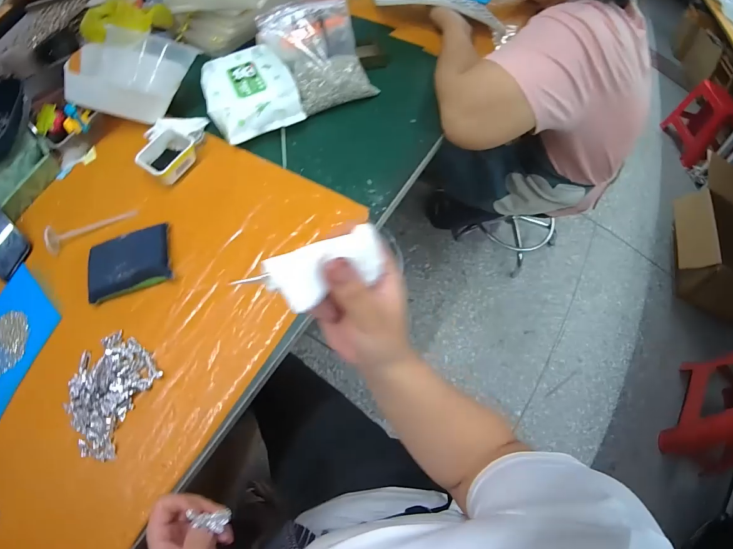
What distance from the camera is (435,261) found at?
4.190ft

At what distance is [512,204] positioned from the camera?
0.86m

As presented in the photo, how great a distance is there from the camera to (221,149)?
1.600 feet

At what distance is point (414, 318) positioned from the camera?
1.19 metres

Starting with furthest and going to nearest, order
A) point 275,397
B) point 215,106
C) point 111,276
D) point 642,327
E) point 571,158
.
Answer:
point 642,327 → point 571,158 → point 275,397 → point 215,106 → point 111,276

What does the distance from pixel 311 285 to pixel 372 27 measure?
25.49 inches

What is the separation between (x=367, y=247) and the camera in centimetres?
22.9

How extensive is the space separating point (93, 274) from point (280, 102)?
1.076 ft

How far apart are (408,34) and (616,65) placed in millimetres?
389

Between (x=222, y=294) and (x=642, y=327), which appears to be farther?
(x=642, y=327)

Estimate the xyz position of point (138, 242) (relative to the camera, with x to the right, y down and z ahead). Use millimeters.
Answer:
(-264, -34, 390)

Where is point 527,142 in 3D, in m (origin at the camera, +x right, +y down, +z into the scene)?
(0.348, -0.279, 0.741)

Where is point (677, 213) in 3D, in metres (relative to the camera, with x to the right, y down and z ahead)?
(1.360, -0.234, 1.255)

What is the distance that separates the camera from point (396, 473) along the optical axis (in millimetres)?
422

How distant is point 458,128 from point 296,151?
0.735 ft

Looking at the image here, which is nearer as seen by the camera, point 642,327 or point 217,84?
point 217,84

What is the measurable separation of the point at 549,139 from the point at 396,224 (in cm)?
69.7

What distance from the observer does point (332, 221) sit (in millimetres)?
440

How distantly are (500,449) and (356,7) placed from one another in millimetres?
824

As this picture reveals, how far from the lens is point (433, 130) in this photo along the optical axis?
52.5cm

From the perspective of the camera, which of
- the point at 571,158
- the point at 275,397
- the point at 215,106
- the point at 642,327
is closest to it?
the point at 215,106

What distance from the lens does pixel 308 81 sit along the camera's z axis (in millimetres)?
482
